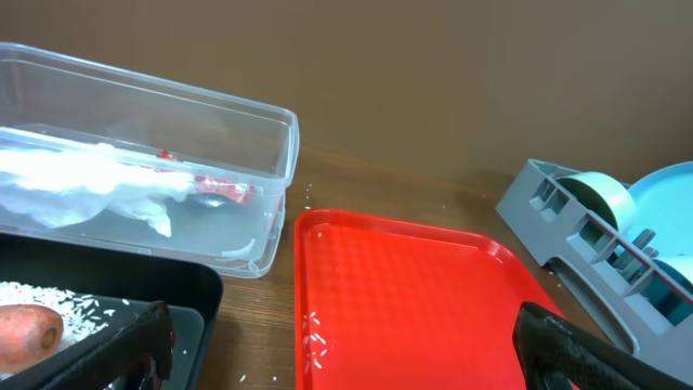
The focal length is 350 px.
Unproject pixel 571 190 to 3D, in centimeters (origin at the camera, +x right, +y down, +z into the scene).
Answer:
(32.5, -0.9, 50.6)

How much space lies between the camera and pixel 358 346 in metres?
0.292

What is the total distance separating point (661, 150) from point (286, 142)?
71.2cm

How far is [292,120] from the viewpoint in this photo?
0.404 metres

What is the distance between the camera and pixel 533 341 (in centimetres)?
8.6

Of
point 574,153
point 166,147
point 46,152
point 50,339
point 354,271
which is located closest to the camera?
point 50,339

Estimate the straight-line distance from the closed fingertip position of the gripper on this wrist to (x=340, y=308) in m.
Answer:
0.236

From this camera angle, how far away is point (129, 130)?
1.359 feet

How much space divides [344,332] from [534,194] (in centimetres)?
40.0

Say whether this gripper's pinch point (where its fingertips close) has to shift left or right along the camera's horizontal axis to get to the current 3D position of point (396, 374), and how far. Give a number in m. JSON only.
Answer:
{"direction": "right", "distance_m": 0.040}

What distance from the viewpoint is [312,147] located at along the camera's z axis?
24.13 inches

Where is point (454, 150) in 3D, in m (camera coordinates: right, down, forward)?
(0.192, -0.084, 0.632)

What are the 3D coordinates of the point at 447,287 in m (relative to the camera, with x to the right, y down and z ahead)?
(0.112, 0.101, 0.391)

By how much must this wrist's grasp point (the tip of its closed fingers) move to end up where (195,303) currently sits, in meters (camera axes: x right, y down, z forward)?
(-0.118, 0.050, 0.178)

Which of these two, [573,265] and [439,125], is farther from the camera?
[439,125]

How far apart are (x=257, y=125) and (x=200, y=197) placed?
16.2 cm

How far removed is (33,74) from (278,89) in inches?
11.72

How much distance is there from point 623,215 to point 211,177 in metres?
0.500

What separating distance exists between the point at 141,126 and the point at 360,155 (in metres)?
0.343

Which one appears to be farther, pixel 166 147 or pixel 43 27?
pixel 43 27

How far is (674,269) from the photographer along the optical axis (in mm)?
359

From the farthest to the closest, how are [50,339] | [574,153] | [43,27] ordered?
1. [574,153]
2. [43,27]
3. [50,339]

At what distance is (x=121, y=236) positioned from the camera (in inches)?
11.64

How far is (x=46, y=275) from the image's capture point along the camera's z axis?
0.251 meters

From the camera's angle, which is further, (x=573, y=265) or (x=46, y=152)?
(x=573, y=265)

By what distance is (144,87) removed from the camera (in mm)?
392

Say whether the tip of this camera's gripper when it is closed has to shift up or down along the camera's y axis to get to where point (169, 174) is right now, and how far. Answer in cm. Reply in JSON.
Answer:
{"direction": "up", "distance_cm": 5.0}
